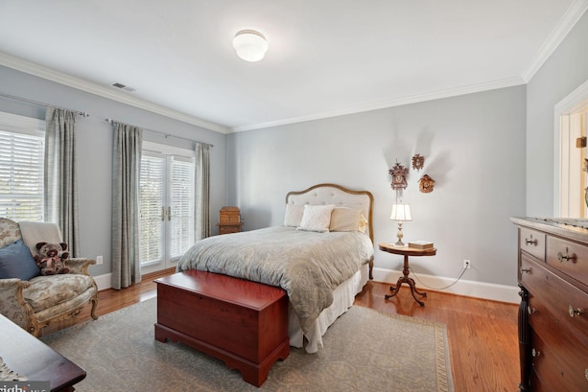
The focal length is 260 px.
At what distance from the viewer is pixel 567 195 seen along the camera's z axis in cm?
212

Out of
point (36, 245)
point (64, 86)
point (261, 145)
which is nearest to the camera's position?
point (36, 245)

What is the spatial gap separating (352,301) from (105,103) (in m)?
4.10

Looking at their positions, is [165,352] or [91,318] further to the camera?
[91,318]

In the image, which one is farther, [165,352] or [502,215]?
[502,215]

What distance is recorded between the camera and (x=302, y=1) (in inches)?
75.4

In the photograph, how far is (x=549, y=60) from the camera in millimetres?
2492

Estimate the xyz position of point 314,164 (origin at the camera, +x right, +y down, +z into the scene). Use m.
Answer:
(0.34, -0.54, 4.47)

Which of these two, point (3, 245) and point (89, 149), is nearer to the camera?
point (3, 245)

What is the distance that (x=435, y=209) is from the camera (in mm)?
3535

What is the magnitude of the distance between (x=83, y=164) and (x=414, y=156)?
171 inches

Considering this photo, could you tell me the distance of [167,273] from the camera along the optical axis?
4.23 meters

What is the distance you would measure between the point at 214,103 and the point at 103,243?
8.26 ft

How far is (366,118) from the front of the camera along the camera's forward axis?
401 centimetres

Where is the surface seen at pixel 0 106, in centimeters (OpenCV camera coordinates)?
(-305, -93, 266)

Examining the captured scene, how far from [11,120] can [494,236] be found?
223 inches

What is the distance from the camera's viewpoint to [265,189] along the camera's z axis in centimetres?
497

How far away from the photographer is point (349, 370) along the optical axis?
6.17ft

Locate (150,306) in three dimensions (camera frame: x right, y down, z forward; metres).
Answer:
(-1.65, 1.26, 2.94)

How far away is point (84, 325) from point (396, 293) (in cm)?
343

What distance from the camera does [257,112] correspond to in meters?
4.38

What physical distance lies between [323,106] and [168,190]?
289 cm

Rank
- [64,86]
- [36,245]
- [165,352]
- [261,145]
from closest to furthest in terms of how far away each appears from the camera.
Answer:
[165,352]
[36,245]
[64,86]
[261,145]
